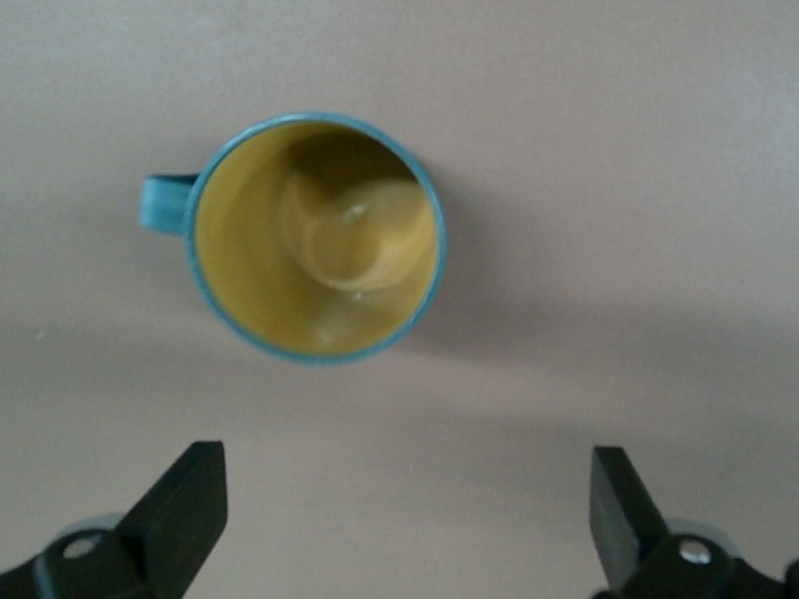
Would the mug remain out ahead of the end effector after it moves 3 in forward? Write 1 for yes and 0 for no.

1

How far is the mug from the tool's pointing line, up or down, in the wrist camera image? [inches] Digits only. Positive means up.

1.8

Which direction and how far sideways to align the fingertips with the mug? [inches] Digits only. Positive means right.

-2.2

